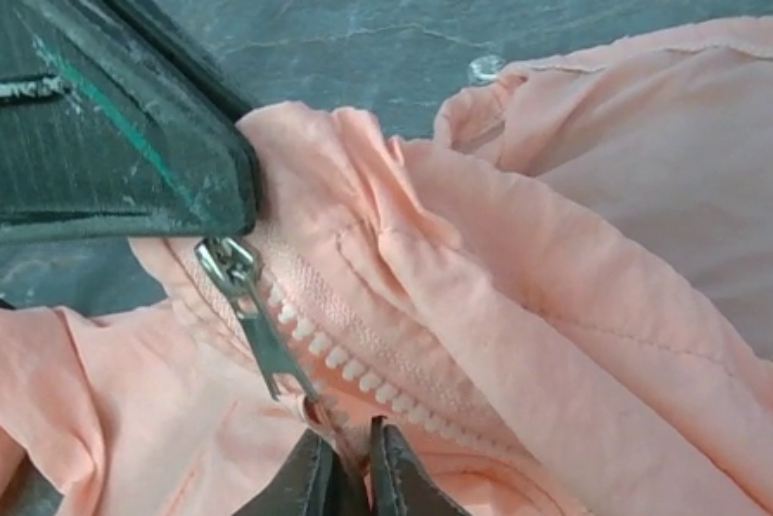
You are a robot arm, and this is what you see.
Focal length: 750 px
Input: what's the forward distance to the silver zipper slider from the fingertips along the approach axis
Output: 0.7 cm.
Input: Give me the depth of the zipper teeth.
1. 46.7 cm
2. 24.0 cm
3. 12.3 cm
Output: 3. 12.3 cm
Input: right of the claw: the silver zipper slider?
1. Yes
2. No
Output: 2. No
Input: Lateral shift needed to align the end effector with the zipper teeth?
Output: Left by 0.7 cm.
